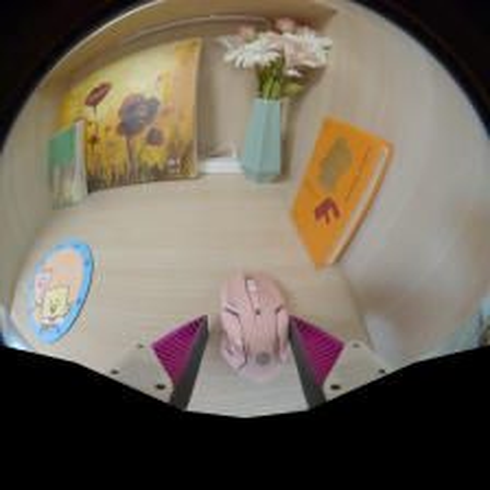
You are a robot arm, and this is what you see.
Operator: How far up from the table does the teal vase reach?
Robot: 18.8cm
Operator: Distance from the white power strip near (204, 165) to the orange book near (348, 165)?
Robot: 36.4cm
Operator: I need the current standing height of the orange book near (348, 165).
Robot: 18.5cm
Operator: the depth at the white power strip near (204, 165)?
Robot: 44.9cm
